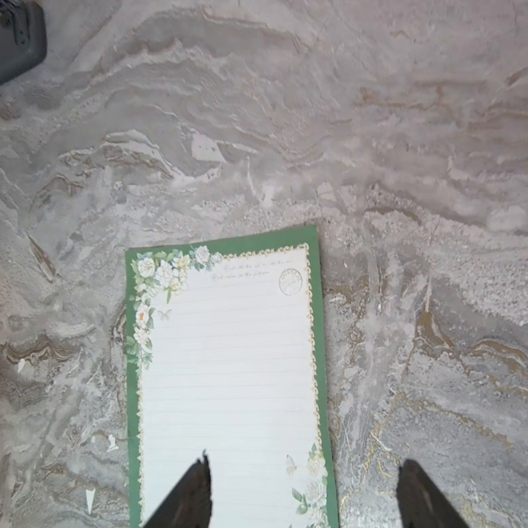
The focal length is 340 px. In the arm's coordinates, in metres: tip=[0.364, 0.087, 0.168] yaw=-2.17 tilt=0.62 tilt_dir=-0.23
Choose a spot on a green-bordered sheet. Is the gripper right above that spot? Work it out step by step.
Green-bordered sheet: pixel (226, 353)
Spot straight below the gripper: (360, 391)
Gap right in the image: about -0.104 m
Gap up in the image: about 0.022 m
Image right, in the arm's axes = (cos(yaw), sin(yaw)) = (cos(-2.17), sin(-2.17)) = (-0.564, -0.826)
Image up, in the arm's axes = (-sin(yaw), cos(yaw)) = (0.826, -0.564)
Move = gap right * image right + gap up * image up = -0.104 * (-0.564, -0.826) + 0.022 * (0.826, -0.564) = (0.077, 0.073) m
Target = tip + move = (0.364, 0.087) + (0.077, 0.073) = (0.441, 0.160) m
Distance to move = sqrt(0.077^2 + 0.073^2) = 0.106 m
Lined up (within 0.02 m)? 0.106 >= 0.02, so no
